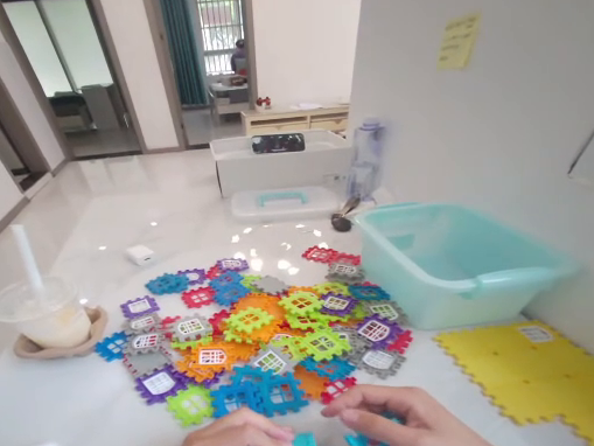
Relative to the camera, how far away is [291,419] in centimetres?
33.7

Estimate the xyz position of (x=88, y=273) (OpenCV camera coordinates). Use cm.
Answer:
(-38.0, 11.7, 59.8)

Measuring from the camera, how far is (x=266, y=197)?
35.99 inches

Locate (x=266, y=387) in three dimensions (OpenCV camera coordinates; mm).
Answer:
(-31, 235, 357)

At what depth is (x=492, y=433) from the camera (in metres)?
0.332

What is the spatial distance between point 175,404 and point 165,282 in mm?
273

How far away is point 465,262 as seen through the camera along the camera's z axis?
0.578m

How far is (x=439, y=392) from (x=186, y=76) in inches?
286.27

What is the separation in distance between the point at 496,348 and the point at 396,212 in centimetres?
27.9

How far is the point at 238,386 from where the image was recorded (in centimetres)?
36.0

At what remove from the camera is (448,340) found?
0.456 meters

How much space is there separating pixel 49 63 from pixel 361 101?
293.36 inches

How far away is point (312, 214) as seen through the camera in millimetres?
862

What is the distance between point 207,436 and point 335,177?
86.4 cm

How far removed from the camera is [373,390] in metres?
0.280

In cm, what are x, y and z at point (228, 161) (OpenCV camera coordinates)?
(-19.6, -21.8, 103.7)

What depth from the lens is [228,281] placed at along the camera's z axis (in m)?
0.560
